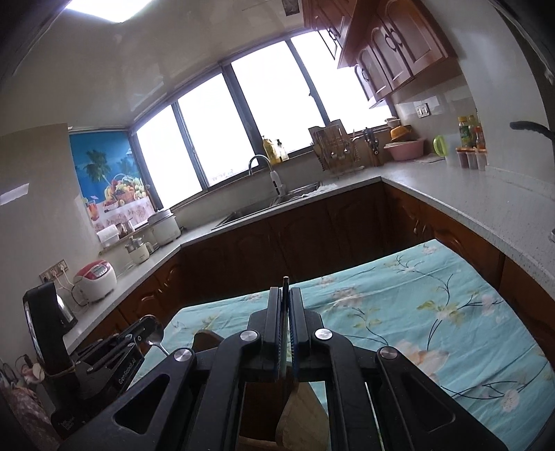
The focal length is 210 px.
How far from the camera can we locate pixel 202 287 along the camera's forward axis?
1.433 metres

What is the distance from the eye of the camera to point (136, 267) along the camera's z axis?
125.4cm

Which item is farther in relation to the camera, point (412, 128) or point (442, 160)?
point (412, 128)

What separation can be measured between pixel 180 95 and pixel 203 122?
1.358 ft

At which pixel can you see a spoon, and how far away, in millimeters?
(155, 332), 160 millimeters

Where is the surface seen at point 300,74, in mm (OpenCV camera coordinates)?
(154, -1329, 1373)

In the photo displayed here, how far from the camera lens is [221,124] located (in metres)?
1.625

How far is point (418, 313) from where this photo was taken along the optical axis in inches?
10.26

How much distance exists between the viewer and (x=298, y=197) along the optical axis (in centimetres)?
126.1

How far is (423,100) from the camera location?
903mm

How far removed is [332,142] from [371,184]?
1.564ft

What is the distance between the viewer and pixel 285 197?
1.391 m

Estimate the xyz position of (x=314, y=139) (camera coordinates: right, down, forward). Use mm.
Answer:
(224, -660, 1334)

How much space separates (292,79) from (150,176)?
1668 millimetres

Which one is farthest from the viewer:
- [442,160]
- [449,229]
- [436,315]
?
[442,160]

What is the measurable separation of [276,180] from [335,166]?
1.429 feet

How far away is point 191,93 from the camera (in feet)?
5.024

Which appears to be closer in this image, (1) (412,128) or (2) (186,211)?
(1) (412,128)
